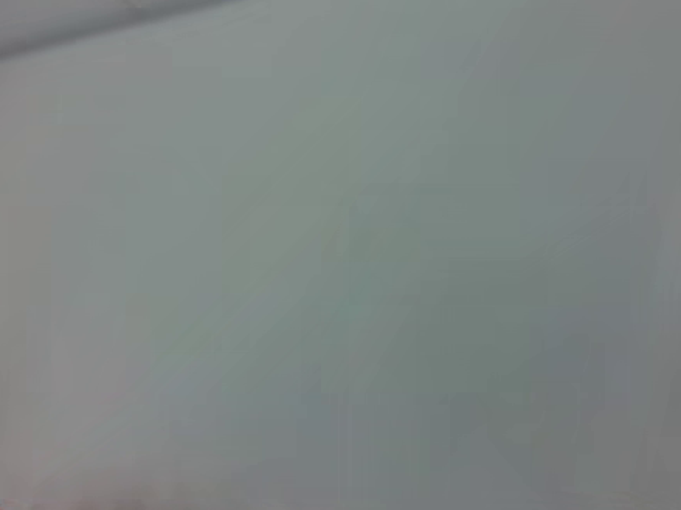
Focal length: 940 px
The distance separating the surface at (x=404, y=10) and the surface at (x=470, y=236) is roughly 147 millimeters.
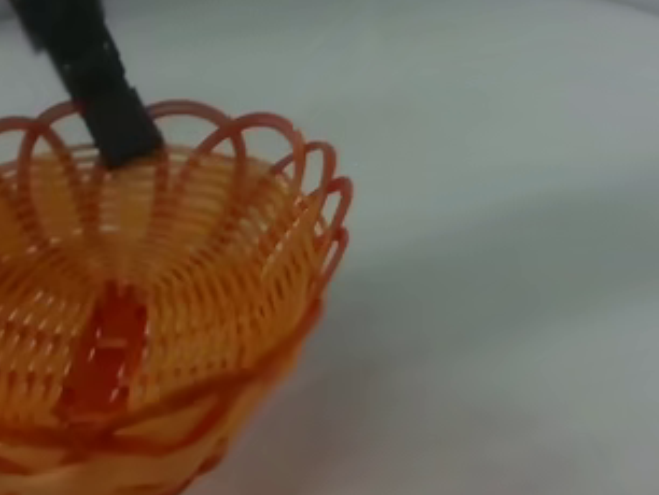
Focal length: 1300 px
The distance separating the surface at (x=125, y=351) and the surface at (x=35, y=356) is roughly 26 millimeters.
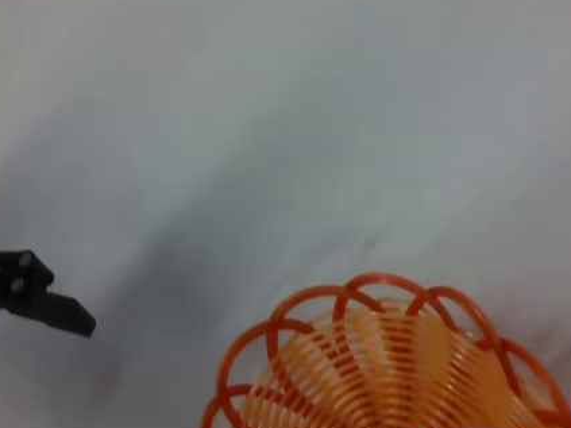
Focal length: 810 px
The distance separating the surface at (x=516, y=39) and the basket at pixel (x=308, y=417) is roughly 171 millimeters.
